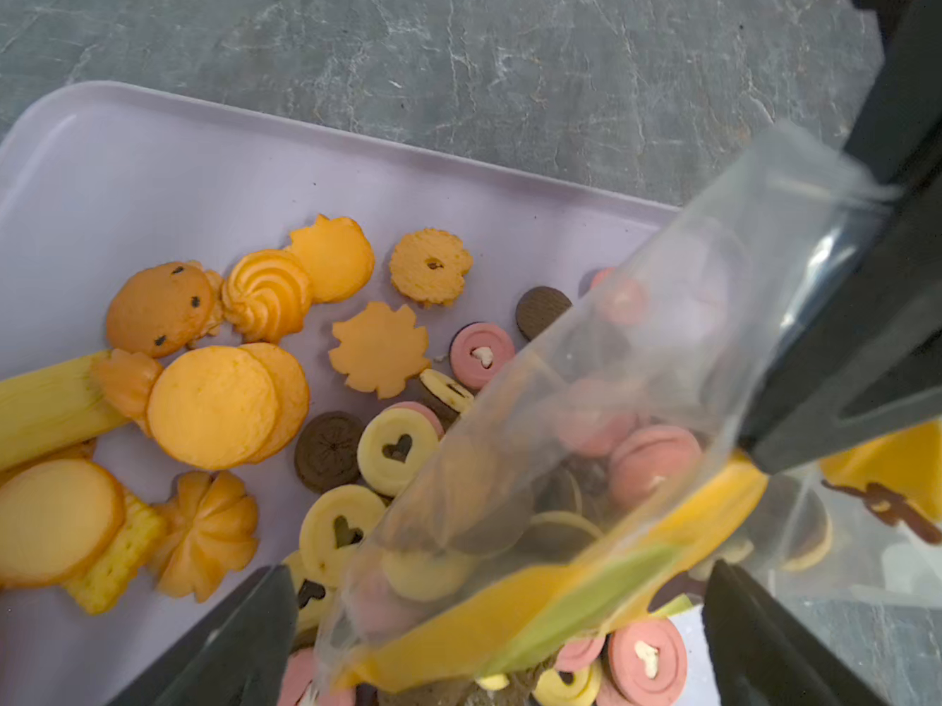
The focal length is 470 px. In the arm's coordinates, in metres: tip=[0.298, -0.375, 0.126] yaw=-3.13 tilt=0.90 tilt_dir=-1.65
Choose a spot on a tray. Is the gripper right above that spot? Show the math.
Tray: pixel (107, 159)
Going straight down, the gripper lands at: (468, 574)
Error right in the picture ≈ -0.189 m
Error up in the picture ≈ 0.180 m
Picture right, in the arm's axes = (cos(yaw), sin(yaw)) = (cos(-3.13), sin(-3.13)) = (-1.000, -0.012)
Picture up, in the arm's axes = (-sin(yaw), cos(yaw)) = (0.012, -1.000)
Move = error right × picture right + error up × picture up = -0.189 × (-1.000, -0.012) + 0.180 × (0.012, -1.000) = (0.191, -0.178) m
Goal = tip + move = (0.298, -0.375) + (0.191, -0.178) = (0.489, -0.553) m
Distance to move = √(0.191² + (-0.178)²) = 0.261 m
Lined up (within 0.02 m)? 0.261 ≥ 0.02, so no
